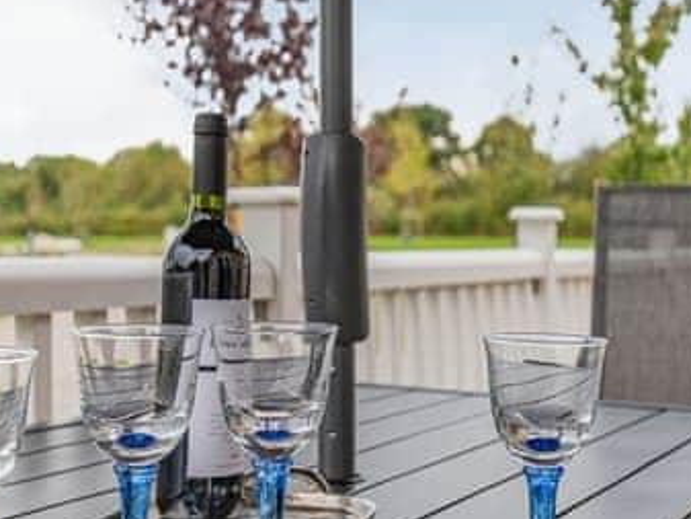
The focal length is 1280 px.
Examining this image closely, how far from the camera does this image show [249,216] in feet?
9.49

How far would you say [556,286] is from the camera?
4377mm

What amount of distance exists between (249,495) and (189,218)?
26 centimetres

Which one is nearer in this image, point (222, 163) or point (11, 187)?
point (222, 163)

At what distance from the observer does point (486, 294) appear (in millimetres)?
4005

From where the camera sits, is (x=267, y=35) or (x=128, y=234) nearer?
(x=267, y=35)

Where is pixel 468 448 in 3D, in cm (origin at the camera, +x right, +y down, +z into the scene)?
(15, 22, 152)

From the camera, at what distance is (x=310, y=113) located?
3875 millimetres

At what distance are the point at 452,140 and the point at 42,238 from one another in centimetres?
256

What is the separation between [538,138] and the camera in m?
6.32

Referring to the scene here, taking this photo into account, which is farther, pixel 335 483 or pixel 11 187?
pixel 11 187

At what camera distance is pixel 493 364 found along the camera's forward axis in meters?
0.98

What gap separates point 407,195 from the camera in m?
6.15

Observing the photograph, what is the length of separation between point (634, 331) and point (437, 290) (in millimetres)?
1248

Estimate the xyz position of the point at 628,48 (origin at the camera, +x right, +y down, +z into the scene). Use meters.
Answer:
(1.27, -0.94, 5.67)

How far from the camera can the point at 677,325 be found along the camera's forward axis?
2477mm

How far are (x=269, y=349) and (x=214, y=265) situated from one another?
145 mm

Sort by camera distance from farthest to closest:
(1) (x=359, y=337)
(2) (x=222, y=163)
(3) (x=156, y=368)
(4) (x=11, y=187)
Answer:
(4) (x=11, y=187) → (1) (x=359, y=337) → (2) (x=222, y=163) → (3) (x=156, y=368)

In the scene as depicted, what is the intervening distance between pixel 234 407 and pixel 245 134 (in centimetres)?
292

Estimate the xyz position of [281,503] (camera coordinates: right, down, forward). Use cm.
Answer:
(-5, 18, 95)

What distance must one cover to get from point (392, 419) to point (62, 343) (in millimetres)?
1323

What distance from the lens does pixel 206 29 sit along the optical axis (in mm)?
3714

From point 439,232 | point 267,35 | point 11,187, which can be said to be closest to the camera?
point 267,35
